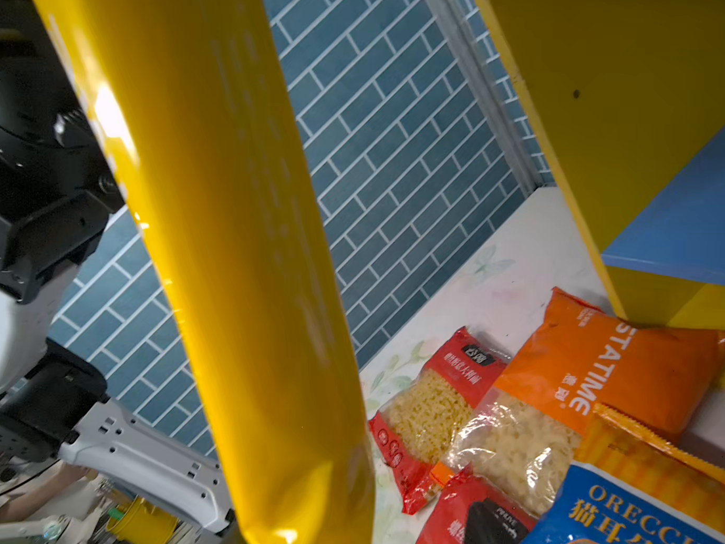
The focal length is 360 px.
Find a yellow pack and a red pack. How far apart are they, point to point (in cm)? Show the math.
Yellow pack: pixel (664, 539), depth ≈ 23.6 cm
Red pack: pixel (419, 419), depth ≈ 48.2 cm
Gap in the image plane ≈ 12.1 cm
Depth gap = 48.2 − 23.6 = 24.6 cm
Total distance = √(gap in the image plane² + depth gap²) = √(12.1² + 24.6²) = 27.4 cm
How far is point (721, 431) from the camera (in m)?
0.305
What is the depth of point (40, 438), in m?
0.336
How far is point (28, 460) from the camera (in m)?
0.336
